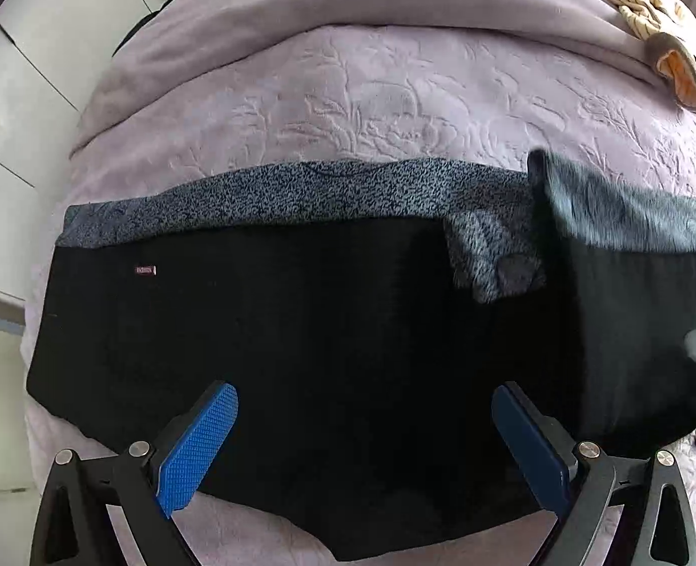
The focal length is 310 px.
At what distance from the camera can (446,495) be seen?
4.74 inches

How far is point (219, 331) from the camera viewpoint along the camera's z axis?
0.523 ft

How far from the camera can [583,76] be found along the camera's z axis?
0.19 m

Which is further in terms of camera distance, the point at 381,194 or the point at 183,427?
the point at 381,194

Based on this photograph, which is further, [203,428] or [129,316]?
[129,316]

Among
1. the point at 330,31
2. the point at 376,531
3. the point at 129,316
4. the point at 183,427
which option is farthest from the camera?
the point at 330,31

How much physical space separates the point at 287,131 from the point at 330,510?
232 mm

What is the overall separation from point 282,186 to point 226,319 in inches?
3.18

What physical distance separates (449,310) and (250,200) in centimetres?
12.5

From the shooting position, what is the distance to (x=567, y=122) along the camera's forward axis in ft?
0.57

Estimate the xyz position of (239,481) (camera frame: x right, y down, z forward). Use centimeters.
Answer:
(-6.0, 10.6, 13.5)

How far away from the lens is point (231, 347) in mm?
156

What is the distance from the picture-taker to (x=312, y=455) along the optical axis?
0.447 ft

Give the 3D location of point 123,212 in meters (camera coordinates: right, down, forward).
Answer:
(-0.170, -0.054, 0.185)

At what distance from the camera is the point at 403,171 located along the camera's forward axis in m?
0.16

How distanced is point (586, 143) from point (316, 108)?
0.21 metres

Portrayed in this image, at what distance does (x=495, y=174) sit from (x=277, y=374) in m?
0.16

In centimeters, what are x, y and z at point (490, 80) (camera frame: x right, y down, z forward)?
(11.2, -16.5, 19.2)

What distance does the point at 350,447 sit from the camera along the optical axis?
0.444ft

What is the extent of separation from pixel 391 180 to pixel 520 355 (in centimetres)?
11.4

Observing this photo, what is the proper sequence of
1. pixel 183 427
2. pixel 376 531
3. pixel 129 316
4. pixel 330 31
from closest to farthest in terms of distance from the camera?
1. pixel 183 427
2. pixel 376 531
3. pixel 129 316
4. pixel 330 31

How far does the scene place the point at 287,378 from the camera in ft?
0.49
